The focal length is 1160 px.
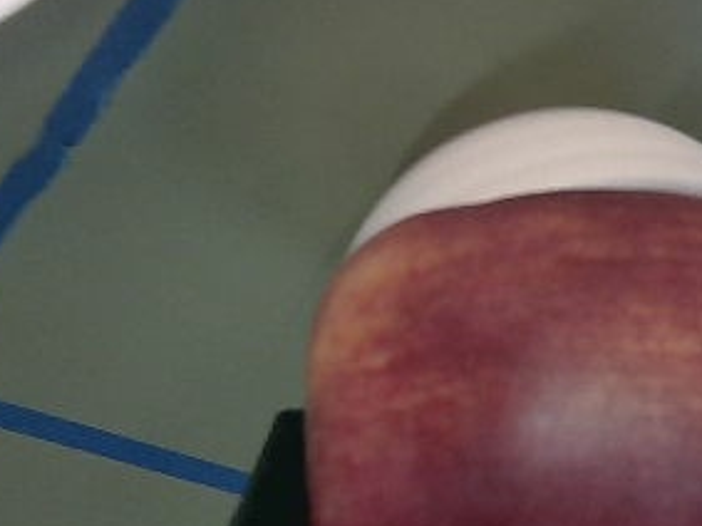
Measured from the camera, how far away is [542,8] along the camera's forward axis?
0.269 meters

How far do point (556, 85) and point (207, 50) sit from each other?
8.5cm

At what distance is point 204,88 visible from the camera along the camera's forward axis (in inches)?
10.72

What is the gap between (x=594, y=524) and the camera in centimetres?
10.9

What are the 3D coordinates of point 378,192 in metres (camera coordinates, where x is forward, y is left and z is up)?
(0.299, -0.007, 0.018)

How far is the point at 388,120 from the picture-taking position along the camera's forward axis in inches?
11.21

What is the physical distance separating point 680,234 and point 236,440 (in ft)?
0.813

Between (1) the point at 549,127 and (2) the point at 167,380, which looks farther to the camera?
(2) the point at 167,380

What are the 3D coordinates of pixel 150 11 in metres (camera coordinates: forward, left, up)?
(0.258, 0.044, 0.055)

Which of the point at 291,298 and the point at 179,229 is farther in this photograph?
the point at 291,298

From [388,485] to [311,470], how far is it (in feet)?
0.052

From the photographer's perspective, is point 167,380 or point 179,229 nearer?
point 179,229

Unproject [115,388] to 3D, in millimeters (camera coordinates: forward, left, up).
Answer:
(333, 64, -34)

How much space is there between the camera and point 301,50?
0.269m

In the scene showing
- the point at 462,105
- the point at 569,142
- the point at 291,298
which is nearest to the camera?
the point at 569,142

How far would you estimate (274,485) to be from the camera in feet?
0.440

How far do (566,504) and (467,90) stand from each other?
185 millimetres

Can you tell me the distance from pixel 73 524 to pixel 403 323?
0.271m

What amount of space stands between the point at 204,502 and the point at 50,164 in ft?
0.441

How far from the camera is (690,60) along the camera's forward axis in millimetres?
284

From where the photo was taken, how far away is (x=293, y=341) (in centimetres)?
33.1

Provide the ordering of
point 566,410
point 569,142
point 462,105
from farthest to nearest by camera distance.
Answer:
point 462,105 > point 569,142 > point 566,410

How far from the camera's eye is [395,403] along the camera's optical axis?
0.119m
